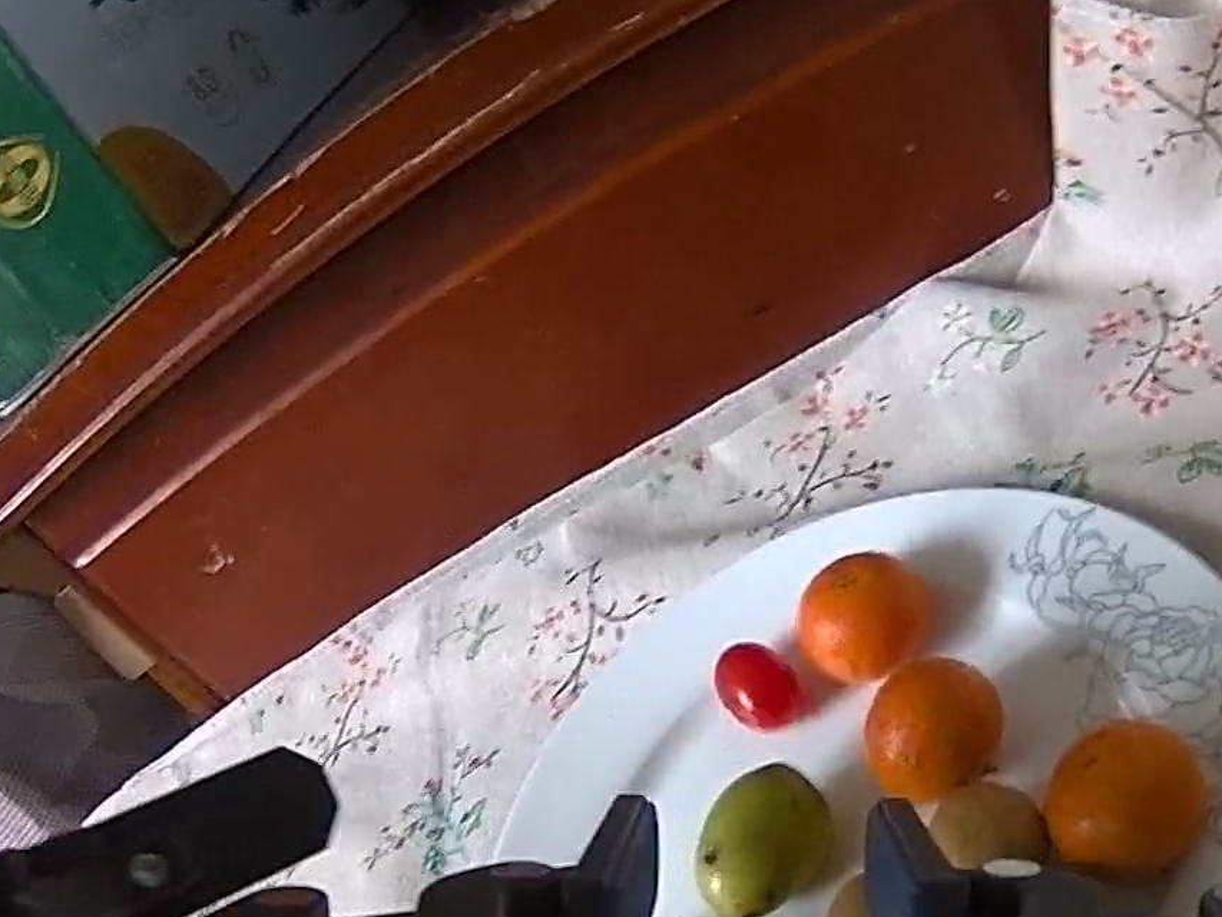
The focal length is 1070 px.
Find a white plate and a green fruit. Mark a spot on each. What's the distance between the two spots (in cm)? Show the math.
White plate: pixel (1088, 613), depth ≈ 24.6 cm
Green fruit: pixel (768, 834), depth ≈ 23.3 cm
Gap across the image ≈ 9.0 cm
Depth gap = 24.6 - 23.3 = 1.3 cm
Distance = √(gap across the image² + depth gap²) = √(9.0² + 1.3²) = 9.1 cm
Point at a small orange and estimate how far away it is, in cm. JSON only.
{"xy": [1126, 801], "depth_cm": 19.1}
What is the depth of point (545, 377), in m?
0.358
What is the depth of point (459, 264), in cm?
32.3
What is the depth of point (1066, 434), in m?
0.300
